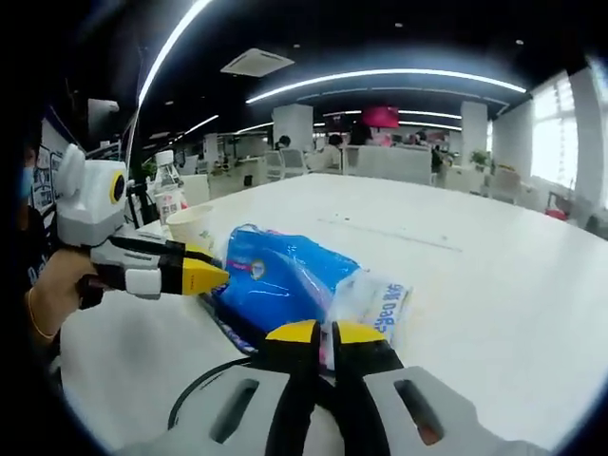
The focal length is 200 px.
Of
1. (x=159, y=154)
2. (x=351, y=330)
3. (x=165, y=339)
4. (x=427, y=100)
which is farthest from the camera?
(x=427, y=100)

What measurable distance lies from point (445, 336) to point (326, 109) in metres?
4.901

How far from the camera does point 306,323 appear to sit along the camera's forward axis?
0.346 feet

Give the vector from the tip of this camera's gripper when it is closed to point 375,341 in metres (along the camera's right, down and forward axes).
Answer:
(0.014, -0.004, -0.047)

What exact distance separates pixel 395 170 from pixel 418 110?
3774 mm

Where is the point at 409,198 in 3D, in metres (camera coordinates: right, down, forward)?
(0.292, -0.111, 0.609)

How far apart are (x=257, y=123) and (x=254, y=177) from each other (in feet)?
4.742

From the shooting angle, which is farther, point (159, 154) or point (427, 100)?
point (427, 100)

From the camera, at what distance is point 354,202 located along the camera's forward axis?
55.7cm

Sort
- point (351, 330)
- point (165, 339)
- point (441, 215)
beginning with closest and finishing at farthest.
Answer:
point (351, 330) → point (165, 339) → point (441, 215)

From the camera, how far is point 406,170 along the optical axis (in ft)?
4.027

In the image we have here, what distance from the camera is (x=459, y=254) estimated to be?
0.911 ft

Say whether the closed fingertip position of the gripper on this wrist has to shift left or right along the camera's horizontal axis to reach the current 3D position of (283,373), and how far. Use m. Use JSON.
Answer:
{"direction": "left", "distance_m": 0.025}

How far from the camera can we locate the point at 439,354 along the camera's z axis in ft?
0.417

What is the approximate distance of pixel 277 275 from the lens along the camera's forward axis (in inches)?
5.90

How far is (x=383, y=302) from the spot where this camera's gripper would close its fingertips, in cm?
5.5

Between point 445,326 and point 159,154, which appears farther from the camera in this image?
point 159,154

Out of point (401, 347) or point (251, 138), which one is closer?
point (401, 347)

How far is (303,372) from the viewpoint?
61mm

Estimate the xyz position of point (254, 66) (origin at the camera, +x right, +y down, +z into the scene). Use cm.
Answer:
(-110.7, -271.7, 232.2)

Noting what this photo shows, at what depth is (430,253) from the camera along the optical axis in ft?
0.940

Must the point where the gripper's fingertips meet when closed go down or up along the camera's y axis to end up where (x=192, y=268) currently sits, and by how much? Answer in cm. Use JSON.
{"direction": "up", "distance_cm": 2.4}

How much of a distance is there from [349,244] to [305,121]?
4.498 m

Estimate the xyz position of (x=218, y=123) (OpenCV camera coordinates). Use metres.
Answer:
(-2.616, -2.756, 4.032)

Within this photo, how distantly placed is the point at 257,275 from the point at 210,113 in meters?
5.492

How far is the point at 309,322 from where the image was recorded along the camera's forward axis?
0.350ft

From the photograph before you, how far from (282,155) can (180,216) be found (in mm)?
3093
